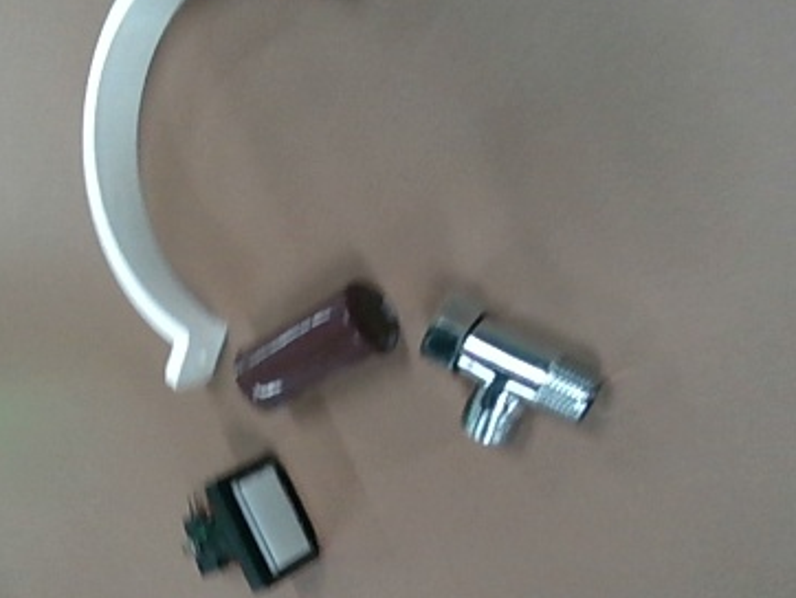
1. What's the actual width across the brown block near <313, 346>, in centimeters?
2.4 centimeters
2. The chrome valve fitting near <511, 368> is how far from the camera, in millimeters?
277 millimeters
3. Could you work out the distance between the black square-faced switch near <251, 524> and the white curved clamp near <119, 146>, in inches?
6.7 inches
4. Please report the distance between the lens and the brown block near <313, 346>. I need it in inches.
12.3 inches
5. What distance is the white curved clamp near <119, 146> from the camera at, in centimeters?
36.3 centimeters
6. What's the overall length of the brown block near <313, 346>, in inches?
2.6 inches
